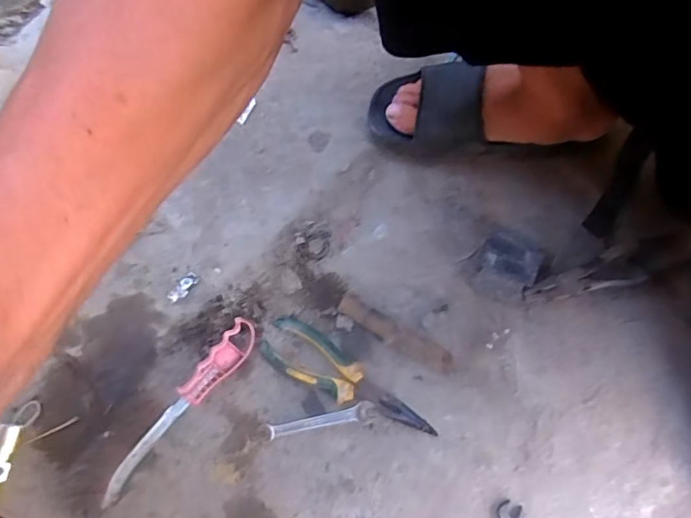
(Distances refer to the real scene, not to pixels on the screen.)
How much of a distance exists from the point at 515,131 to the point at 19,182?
507 millimetres

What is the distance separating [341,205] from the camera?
60.3 centimetres

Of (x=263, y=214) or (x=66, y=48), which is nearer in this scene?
(x=66, y=48)

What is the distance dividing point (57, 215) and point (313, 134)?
1.560 ft

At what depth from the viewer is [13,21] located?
67.5 cm

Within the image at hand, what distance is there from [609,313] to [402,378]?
0.784ft

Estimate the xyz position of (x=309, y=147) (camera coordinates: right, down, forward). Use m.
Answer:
(-0.043, -0.133, 0.617)

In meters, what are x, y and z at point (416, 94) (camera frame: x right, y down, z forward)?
(0.082, -0.191, 0.601)

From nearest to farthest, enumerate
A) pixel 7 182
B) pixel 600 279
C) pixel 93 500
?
1. pixel 7 182
2. pixel 93 500
3. pixel 600 279

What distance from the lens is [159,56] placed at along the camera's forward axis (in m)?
0.189

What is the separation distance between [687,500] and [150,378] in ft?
1.814

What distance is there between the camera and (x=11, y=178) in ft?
0.529

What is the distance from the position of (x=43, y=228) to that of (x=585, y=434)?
1.745 ft

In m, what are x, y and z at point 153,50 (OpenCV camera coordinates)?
(-0.069, -0.076, 0.187)

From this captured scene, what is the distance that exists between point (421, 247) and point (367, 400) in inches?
7.15

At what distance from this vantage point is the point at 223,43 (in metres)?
0.207

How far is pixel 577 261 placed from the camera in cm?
57.6

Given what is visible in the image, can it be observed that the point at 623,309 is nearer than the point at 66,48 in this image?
No

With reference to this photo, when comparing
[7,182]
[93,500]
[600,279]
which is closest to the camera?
[7,182]

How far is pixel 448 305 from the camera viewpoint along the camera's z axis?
22.17 inches

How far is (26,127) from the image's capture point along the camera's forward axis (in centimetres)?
16.9

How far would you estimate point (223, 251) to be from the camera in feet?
1.890

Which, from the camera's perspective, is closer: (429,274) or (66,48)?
(66,48)
